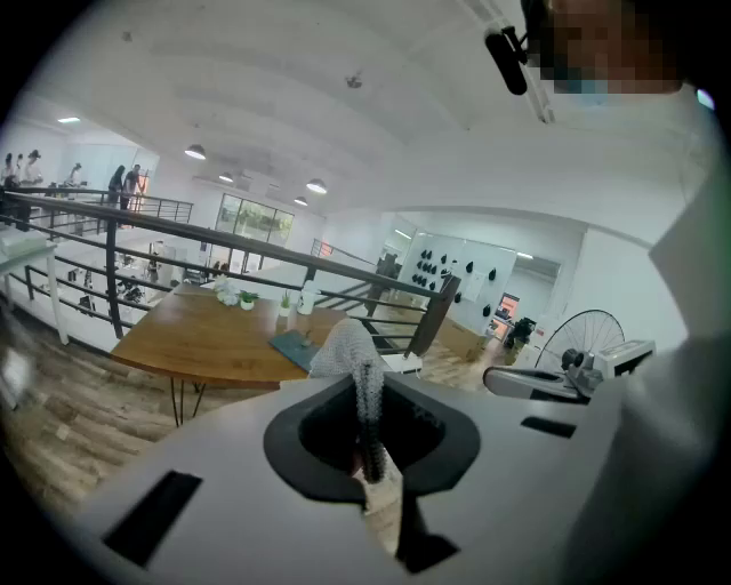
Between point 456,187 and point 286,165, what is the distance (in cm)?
458.0

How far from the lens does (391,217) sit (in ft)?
12.323

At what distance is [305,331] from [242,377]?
372 mm

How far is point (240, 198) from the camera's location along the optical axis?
15.450ft

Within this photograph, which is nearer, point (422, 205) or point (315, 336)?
point (315, 336)

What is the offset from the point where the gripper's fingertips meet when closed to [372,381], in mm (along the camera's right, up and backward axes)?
(-3, 2, 22)

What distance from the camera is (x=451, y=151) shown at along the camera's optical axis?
84.52 inches

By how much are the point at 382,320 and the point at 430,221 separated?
4.025 meters

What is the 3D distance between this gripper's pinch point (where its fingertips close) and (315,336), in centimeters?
68.9

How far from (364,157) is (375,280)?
3782mm

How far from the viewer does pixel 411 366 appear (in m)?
1.956

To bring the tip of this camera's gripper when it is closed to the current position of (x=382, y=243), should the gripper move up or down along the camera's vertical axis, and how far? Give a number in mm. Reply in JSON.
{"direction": "up", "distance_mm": 1052}

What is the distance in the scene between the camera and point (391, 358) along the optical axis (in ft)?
6.448

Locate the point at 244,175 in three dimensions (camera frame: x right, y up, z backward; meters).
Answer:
(-3.781, 3.611, -4.229)

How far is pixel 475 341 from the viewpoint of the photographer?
9.228ft

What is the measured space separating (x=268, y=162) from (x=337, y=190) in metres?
2.220

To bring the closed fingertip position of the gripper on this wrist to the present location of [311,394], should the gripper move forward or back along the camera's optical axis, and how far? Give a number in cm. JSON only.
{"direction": "back", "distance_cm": 3.9}

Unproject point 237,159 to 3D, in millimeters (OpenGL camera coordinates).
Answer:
(-3667, 3744, -3575)

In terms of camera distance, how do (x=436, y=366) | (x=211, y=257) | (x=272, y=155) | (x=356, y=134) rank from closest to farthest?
(x=436, y=366), (x=356, y=134), (x=272, y=155), (x=211, y=257)

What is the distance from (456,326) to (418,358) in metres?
1.549

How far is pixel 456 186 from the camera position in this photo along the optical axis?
2.041 m

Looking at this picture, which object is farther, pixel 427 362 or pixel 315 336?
pixel 427 362

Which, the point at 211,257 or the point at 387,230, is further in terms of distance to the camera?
the point at 211,257

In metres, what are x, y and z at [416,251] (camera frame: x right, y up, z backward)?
(1.504, 1.063, -4.773)

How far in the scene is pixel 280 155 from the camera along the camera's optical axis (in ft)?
12.097

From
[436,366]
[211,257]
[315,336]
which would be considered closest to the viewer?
[315,336]

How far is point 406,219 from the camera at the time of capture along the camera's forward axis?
4.462 meters
